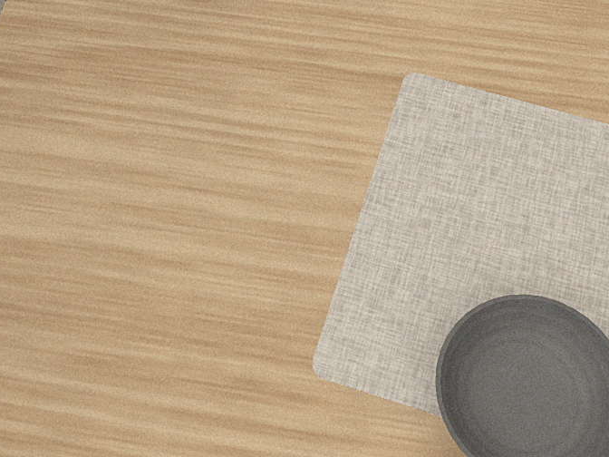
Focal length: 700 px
[request] How far into the scene is the bowl at (532, 382), counting from the camera (millimeters)?
[reply] 437
[request] Report the depth value at point (489, 328). [millimeters]
[reply] 443
[request] distance from camera to point (397, 374) (millimeters)?
[reply] 444
[request] Quick one: point (476, 403) nearer the lens than point (327, 34)? (Y/N)
[reply] Y
